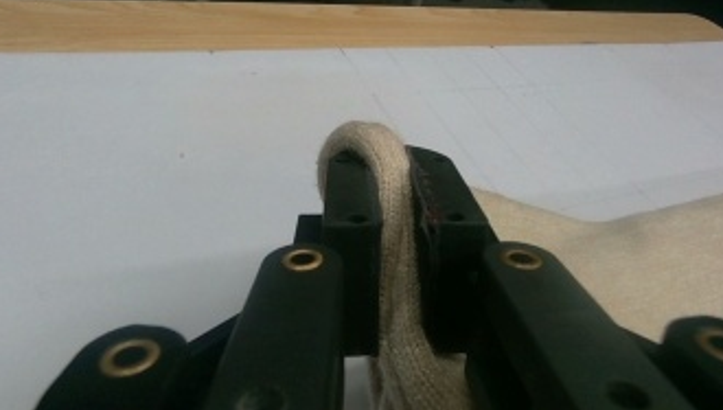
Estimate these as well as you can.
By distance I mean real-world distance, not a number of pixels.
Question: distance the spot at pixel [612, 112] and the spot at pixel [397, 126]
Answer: My estimate is 6.4 inches.

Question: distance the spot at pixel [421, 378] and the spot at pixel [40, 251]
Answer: My estimate is 5.6 inches.

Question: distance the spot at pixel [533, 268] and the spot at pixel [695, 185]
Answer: My estimate is 10.5 inches.

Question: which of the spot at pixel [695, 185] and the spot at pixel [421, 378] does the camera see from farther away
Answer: That's the spot at pixel [695, 185].

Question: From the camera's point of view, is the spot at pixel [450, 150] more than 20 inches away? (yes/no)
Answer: no

